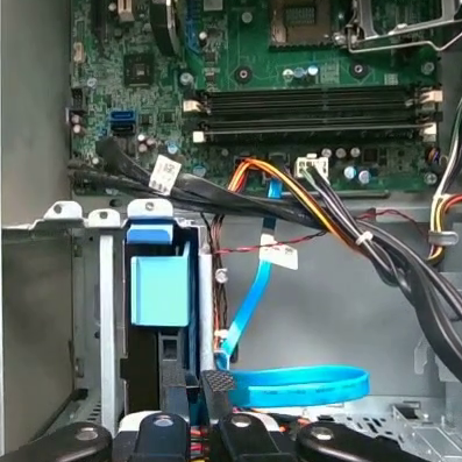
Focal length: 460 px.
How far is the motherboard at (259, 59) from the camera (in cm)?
30.8
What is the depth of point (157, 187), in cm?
25.5
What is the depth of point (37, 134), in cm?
27.5
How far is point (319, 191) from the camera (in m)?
0.263
